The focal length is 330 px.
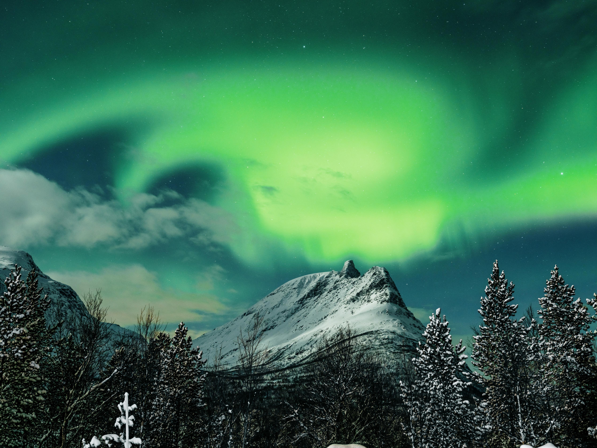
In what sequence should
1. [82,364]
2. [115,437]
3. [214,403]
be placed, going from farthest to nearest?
[214,403], [82,364], [115,437]

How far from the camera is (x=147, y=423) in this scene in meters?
21.6

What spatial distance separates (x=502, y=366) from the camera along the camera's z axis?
23422 mm

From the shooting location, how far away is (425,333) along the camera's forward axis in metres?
32.8

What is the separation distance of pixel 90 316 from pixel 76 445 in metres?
9.02

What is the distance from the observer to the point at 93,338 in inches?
736

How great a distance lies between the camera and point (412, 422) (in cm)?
3027

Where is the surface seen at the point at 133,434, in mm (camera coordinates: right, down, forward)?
(-9932, 12639, 19812)

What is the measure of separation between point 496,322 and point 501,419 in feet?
22.1

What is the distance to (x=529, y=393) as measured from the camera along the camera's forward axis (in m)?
22.2

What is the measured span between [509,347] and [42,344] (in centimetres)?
3233

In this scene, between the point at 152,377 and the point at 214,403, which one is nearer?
the point at 152,377

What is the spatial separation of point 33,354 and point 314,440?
1931 centimetres

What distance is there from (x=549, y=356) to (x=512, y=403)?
5.50 m

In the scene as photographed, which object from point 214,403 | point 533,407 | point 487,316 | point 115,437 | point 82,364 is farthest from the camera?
point 214,403

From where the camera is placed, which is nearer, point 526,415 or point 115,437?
point 115,437

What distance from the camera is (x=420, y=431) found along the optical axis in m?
26.7

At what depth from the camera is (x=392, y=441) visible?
33875 millimetres

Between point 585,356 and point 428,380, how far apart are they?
11.8m

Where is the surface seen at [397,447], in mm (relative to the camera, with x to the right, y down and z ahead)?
(9935, 22440, 33094)

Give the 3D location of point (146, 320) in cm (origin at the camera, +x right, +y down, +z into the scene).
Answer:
(-1048, 667, 2275)

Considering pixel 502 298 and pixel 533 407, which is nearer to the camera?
pixel 533 407

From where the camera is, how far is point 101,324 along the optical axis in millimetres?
21812
